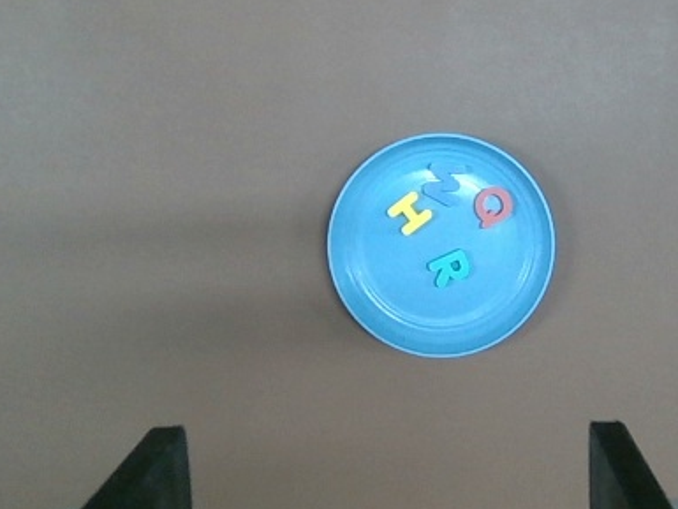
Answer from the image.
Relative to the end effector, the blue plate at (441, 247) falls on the right.
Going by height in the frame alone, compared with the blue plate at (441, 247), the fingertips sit lower.
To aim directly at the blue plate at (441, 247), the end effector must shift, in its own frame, down.
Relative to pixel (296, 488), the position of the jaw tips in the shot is higher.
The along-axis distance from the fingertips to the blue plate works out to 44.6 cm.
